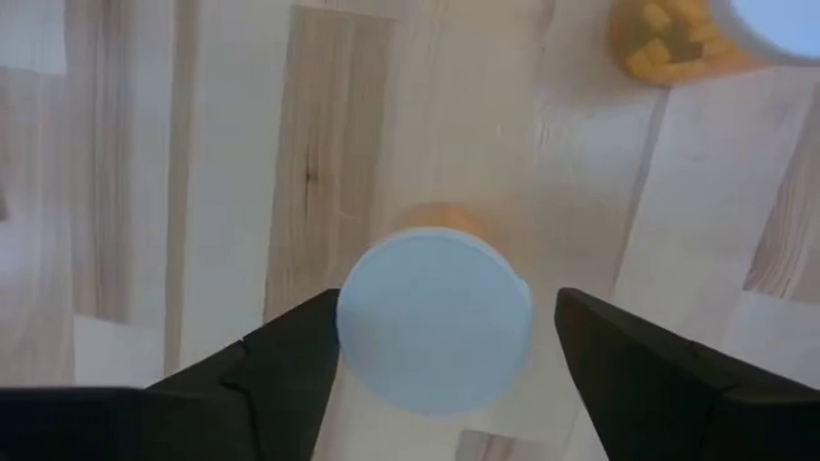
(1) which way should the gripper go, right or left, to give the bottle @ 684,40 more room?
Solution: Left
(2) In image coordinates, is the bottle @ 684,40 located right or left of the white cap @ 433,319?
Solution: Right
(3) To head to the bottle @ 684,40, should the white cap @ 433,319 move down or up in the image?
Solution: Up
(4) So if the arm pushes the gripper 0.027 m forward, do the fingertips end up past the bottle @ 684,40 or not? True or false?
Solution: False
